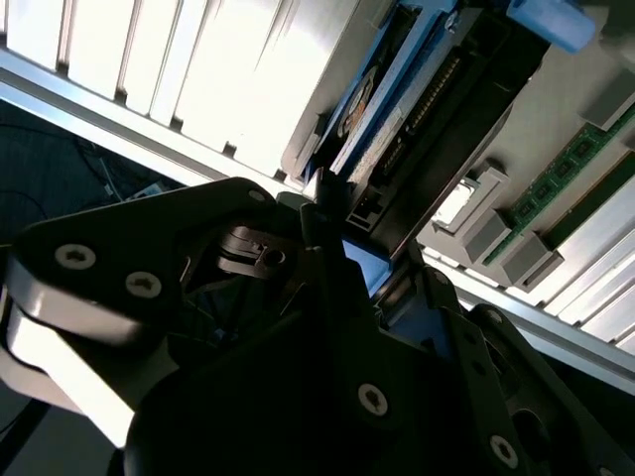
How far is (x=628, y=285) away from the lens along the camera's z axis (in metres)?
0.306

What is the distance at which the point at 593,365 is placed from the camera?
352 mm

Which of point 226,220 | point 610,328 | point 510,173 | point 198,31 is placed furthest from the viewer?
point 610,328

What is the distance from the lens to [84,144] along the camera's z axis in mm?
1177

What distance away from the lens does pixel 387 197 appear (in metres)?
0.128

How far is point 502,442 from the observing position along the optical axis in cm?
6.8

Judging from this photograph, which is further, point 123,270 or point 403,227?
point 403,227

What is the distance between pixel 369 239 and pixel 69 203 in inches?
56.17

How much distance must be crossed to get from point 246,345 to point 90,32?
255 mm

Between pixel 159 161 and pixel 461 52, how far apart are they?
0.232 metres

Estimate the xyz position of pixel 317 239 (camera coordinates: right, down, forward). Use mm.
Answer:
(0, 1, 105)

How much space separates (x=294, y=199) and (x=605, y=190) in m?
0.227

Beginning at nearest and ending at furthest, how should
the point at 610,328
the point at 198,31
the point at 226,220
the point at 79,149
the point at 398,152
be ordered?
the point at 226,220
the point at 398,152
the point at 198,31
the point at 610,328
the point at 79,149

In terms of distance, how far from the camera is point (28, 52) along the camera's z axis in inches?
9.78

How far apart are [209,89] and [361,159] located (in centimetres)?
15.6

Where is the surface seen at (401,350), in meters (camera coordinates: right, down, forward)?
(0.019, 0.026, 0.088)

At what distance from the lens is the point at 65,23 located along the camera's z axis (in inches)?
9.35

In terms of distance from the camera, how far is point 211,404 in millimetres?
61

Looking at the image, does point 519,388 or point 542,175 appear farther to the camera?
point 542,175

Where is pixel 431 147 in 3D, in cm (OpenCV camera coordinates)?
(3.5, -2.7, 11.8)

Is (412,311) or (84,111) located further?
(84,111)

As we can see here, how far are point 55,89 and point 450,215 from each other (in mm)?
278

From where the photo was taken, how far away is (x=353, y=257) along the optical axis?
0.129 meters
